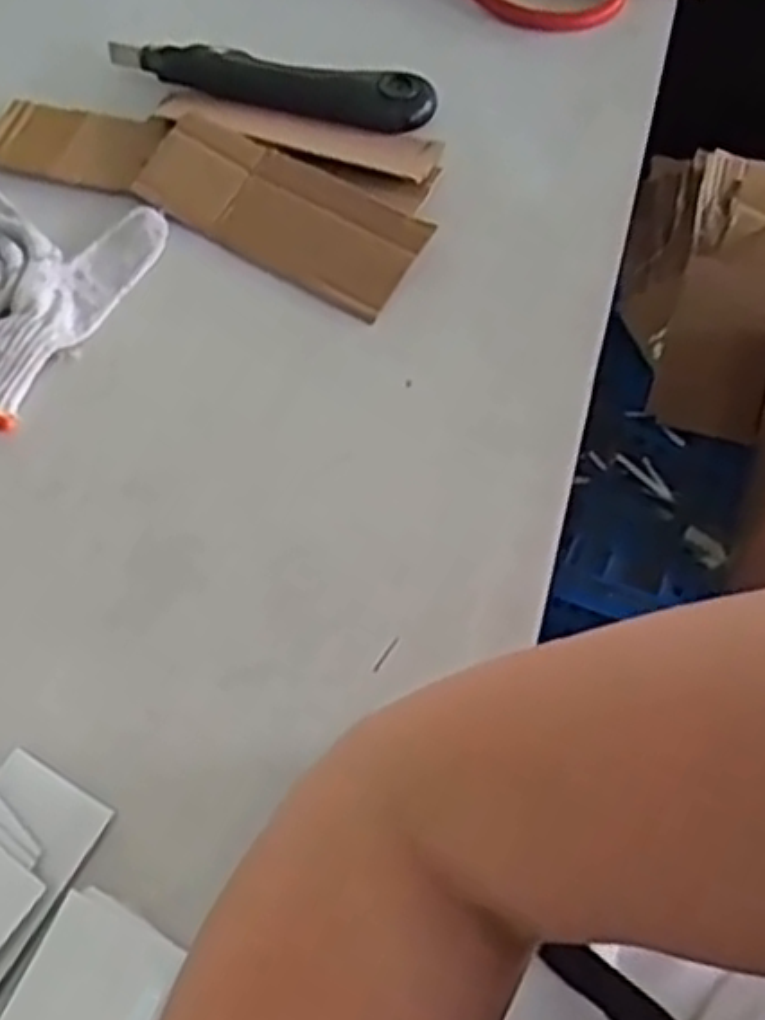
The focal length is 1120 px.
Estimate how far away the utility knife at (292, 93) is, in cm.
57.2
